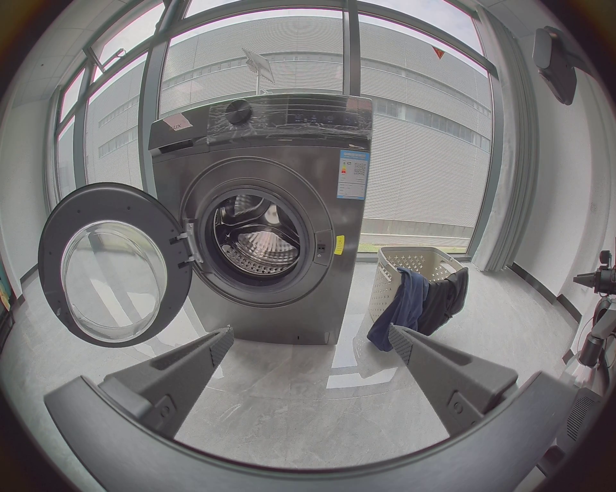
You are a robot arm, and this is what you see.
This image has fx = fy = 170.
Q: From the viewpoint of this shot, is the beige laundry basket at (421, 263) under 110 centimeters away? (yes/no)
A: yes
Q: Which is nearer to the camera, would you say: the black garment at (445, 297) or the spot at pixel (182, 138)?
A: The spot at pixel (182, 138) is nearer the lens.
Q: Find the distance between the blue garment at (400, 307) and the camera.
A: That's 49.9 centimeters.
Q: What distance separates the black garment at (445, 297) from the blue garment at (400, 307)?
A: Straight line: 23.4 centimeters.
